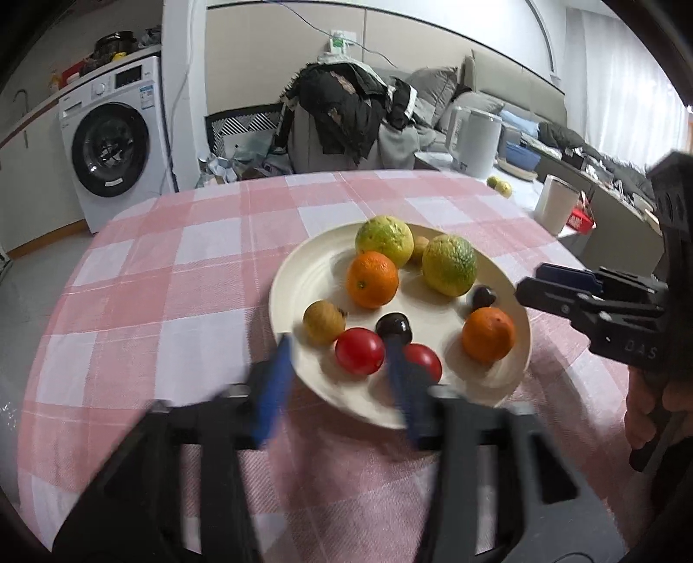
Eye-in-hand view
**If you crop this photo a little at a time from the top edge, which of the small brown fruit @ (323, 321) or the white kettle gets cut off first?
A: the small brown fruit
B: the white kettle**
B

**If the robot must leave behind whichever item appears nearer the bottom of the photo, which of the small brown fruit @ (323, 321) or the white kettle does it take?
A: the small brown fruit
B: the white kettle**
B

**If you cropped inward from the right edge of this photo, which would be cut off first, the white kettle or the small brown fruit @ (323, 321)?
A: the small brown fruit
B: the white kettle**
B

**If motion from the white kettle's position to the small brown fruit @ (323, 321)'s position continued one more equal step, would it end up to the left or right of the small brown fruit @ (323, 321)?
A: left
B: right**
A

